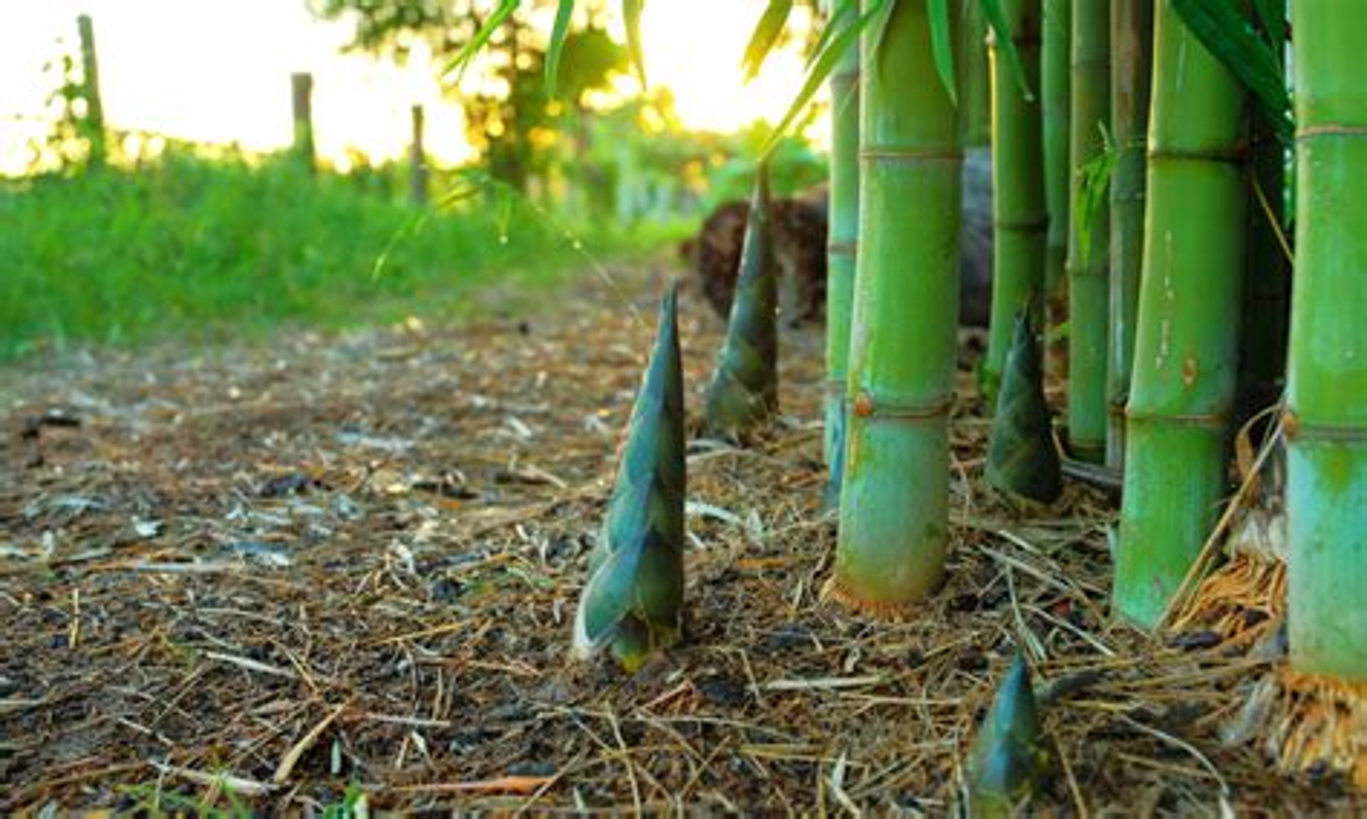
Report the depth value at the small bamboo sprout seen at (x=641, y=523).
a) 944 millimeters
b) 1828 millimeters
b)
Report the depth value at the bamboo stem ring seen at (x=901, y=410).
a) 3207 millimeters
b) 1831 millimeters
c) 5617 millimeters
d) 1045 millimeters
b)
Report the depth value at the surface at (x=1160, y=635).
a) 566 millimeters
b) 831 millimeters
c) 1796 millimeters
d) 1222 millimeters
c)
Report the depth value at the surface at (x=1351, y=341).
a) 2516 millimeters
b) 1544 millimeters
b)
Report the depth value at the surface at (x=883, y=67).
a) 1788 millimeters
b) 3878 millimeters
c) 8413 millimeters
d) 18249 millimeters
a)
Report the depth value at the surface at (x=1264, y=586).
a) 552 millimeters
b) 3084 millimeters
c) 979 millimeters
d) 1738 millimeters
d)
